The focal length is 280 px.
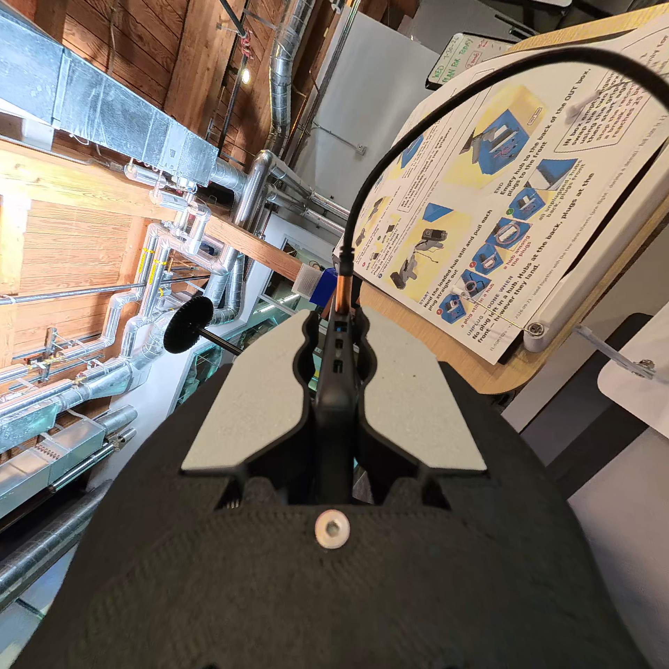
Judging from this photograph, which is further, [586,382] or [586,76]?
[586,382]

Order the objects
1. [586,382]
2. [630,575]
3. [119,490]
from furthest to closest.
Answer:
[586,382] → [630,575] → [119,490]

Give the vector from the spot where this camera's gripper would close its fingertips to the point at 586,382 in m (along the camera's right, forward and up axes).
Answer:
(0.329, 0.224, -0.074)

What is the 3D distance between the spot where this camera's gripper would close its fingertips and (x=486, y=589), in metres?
0.114

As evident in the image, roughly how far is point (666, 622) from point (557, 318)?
235 millimetres

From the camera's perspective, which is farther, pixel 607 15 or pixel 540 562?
pixel 607 15

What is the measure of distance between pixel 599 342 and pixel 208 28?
3.490m

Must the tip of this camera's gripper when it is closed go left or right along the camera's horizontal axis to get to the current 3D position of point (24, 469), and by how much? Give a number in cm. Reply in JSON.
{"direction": "left", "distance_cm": 267.9}

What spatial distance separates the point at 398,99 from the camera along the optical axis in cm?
377.1

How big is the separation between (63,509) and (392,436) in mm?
5602

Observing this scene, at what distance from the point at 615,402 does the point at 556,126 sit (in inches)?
11.79

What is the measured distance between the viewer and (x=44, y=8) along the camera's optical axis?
1366mm

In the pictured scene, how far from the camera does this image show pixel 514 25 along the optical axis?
6.853ft

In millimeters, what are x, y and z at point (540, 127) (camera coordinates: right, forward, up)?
(195, 267, 197)

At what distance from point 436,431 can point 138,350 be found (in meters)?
3.650

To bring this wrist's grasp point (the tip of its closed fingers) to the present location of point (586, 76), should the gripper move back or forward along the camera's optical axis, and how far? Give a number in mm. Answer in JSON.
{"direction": "forward", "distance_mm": 107}

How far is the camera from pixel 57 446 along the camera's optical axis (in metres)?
2.681

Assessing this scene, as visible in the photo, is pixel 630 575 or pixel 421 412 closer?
pixel 421 412

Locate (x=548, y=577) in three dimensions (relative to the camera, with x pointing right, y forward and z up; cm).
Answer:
(3.5, 4.6, -4.0)

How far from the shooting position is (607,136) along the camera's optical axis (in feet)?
0.719

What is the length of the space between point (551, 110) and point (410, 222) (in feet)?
0.514

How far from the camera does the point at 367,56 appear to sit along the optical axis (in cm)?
371.6

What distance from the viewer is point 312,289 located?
1.624 m

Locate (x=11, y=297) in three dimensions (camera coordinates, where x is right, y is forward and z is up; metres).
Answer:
(-2.099, 1.825, 0.241)

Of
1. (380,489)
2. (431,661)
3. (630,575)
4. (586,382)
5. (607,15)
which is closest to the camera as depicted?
(431,661)

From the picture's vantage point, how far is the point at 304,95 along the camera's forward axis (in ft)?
10.718

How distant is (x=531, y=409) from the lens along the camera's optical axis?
430mm
